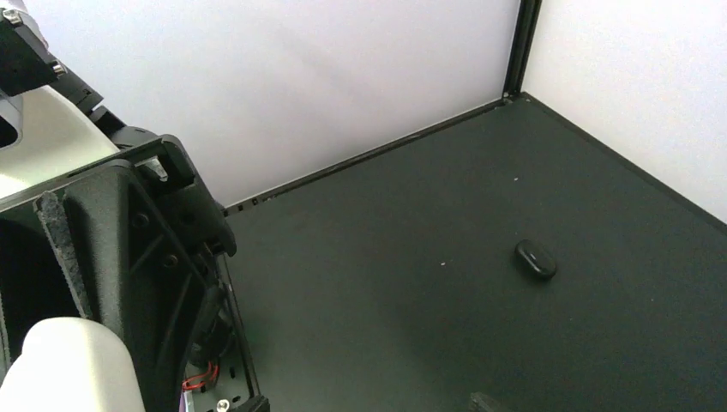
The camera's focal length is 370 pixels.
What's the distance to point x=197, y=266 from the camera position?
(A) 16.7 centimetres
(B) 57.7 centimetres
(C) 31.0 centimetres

(A) 16.7 centimetres

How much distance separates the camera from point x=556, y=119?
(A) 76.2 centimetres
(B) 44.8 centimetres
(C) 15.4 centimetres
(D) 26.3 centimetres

(A) 76.2 centimetres

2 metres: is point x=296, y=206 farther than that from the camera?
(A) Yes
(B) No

(B) No

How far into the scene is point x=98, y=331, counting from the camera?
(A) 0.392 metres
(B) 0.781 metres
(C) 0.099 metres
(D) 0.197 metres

(C) 0.099 metres

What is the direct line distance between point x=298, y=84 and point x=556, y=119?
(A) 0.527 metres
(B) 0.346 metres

(A) 0.527 metres

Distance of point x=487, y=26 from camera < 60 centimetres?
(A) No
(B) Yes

(A) No

